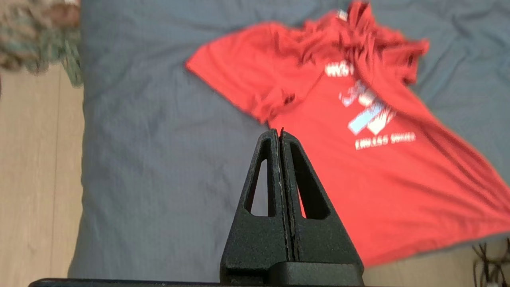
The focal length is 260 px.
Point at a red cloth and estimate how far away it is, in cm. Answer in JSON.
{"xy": [418, 192], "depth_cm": 44.9}
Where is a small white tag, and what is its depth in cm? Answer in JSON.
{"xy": [342, 14], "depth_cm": 52.5}
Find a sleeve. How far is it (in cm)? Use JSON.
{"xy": [231, 63], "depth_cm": 43.6}
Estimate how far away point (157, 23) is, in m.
0.436
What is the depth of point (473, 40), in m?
0.616
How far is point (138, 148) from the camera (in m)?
0.372
